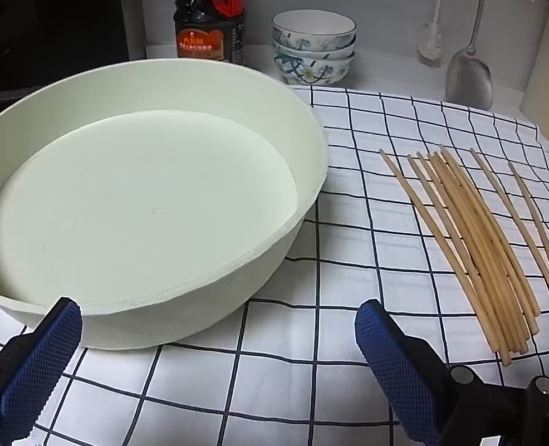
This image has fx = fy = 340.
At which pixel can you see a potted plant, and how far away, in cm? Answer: I can't find the potted plant in this picture.
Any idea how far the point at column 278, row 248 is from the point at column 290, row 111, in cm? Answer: 14.5 cm
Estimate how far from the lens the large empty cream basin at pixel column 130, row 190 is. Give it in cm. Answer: 25.0 cm
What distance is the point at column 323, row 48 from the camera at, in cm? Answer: 38.7 cm
